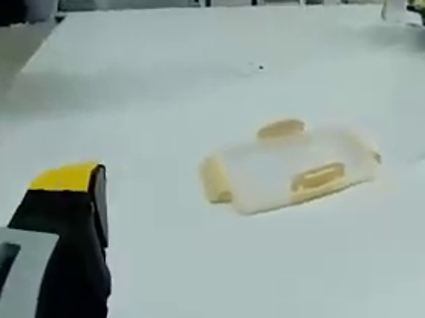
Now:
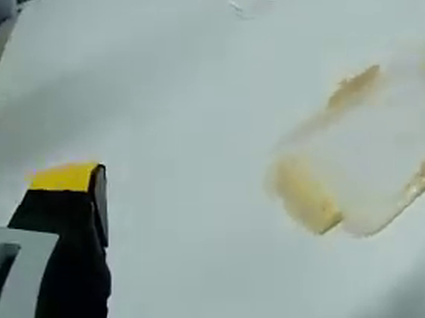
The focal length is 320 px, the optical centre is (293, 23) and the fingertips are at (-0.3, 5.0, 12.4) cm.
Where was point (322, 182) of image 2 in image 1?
[228, 177]
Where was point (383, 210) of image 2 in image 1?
[261, 204]
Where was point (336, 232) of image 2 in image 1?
[224, 206]
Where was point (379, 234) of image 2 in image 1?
[252, 216]
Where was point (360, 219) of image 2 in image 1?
[244, 204]
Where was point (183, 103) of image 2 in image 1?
[170, 115]
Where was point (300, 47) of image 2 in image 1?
[266, 104]
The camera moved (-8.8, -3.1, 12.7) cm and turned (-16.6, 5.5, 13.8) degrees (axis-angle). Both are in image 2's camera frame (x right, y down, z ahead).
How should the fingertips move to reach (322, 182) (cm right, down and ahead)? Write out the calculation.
In image 1: (228, 177)
Lens distortion: significant, but it mostly cancels in the depth
Corrected for the turn = (228, 177) rotated by (16.6, -5.5, -13.8) degrees = (229, 90)
Disparity in x = 229 − 322 = -93 px
Pixels from centre = 229 − 293 = -64 px
Depth = (focal length × move right − pixels from centre × move ahead) ÷ disparity = (320 × (-8.8) − (-64) × 12.7) ÷ (-93) = (-2816 − (-812.8)) ÷ (-93) = -2003.2 ÷ (-93) = 21.5 cm
Right of the camera ≈ 2.1 cm
Down from the camera ≈ 11.7 cm
Offset = (right, down, depth) − fingertips = (2.1, 11.7, 21.5) − (-0.3, 5.0, 12.4) = (2.4, 6.7, 9.1) cm
Between the fingers? no
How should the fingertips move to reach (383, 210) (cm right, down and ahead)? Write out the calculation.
In image 1: (261, 204)
Lens distortion: too large to triangulate
Depth ≈ 18.8 cm
Right of the camera ≈ 6.2 cm
Down from the camera ≈ 12.9 cm
Offset = (right, down, depth) − fingertips = (6.2, 12.9, 18.8) − (-0.3, 5.0, 12.4) = (6.5, 7.9, 6.4) cm
Between the fingers? no
